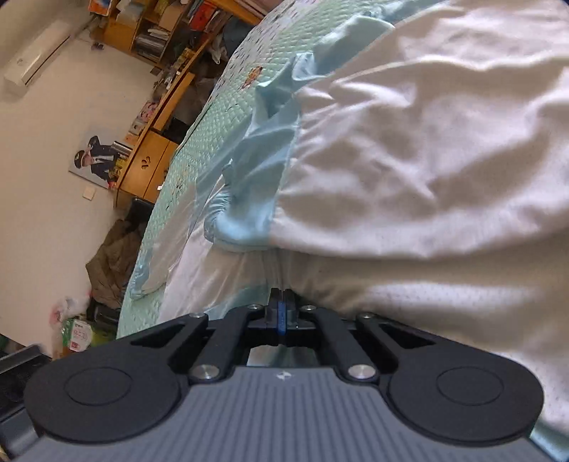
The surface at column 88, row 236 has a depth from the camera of 152 centimetres.
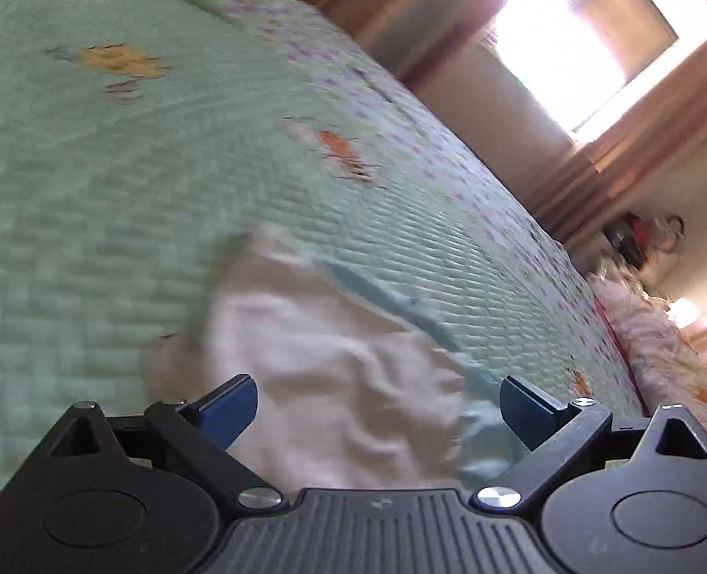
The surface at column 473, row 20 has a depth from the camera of 168 centimetres.
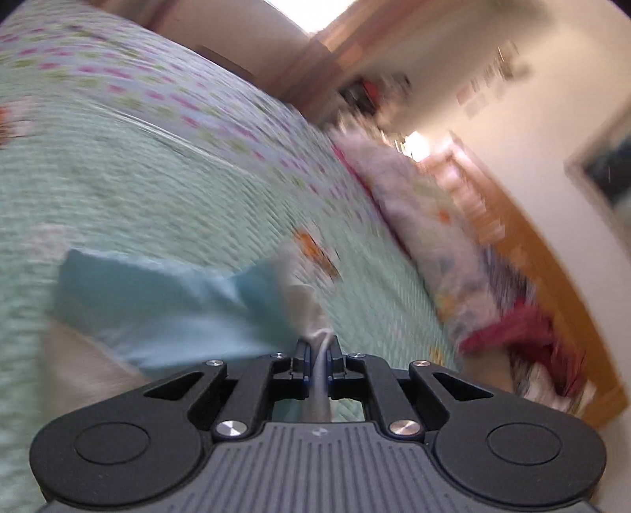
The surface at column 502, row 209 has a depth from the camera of 126 centimetres.
